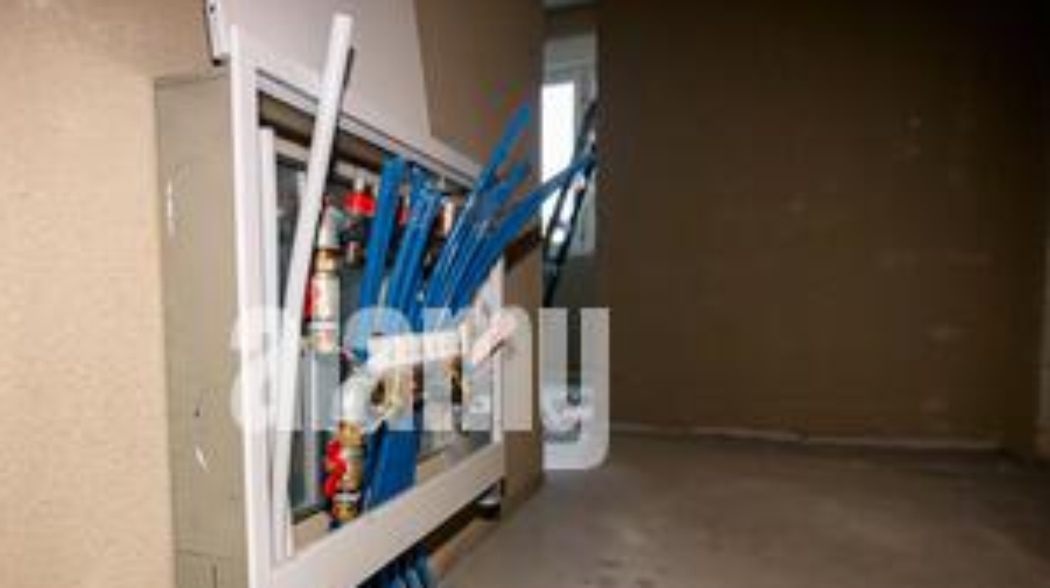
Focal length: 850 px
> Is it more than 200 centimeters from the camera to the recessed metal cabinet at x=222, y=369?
No
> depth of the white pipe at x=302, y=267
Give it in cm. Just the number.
93.8
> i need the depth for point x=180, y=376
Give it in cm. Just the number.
91.0
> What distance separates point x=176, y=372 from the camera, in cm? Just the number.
91.2
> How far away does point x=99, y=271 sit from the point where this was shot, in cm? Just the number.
83.8
